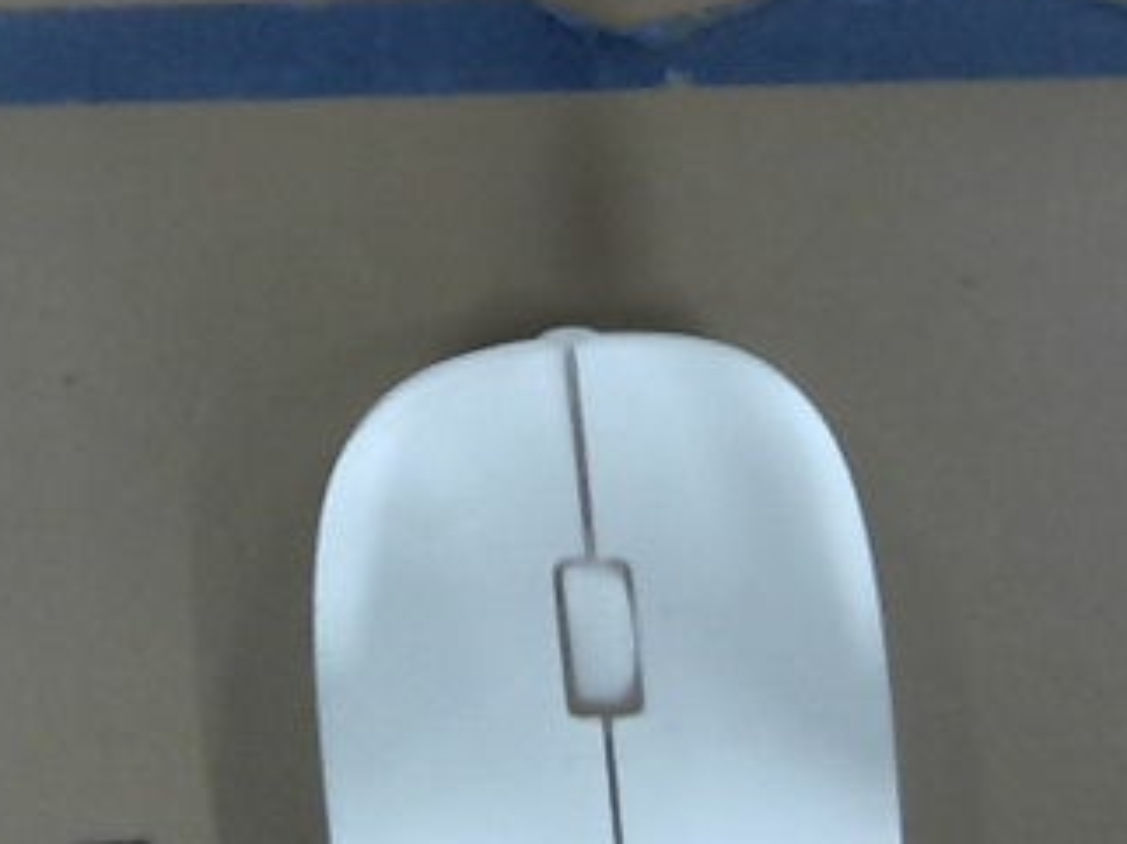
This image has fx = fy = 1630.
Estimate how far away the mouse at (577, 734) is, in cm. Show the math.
Physical size ≈ 5.7 cm
Edge pixels: (319, 748), (889, 718)
Apparent size = sqrt((889 - 319)^2 + (748 - 718)^2) = 571 px
Depth = focal length * physical size / apparent size = 1630 * 5.7 / 571 = 16.3 cm
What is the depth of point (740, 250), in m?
0.174
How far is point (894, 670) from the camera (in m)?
0.185
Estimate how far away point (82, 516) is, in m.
0.179
